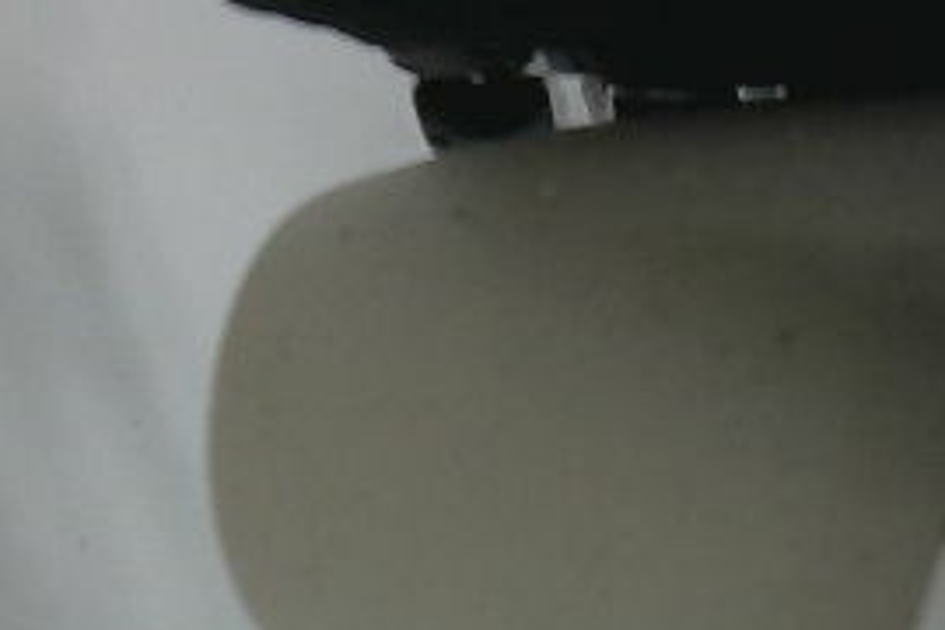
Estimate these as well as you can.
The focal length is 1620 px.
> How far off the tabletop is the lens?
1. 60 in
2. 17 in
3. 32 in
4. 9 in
4
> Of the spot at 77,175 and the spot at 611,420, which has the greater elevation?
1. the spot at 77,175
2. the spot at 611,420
2
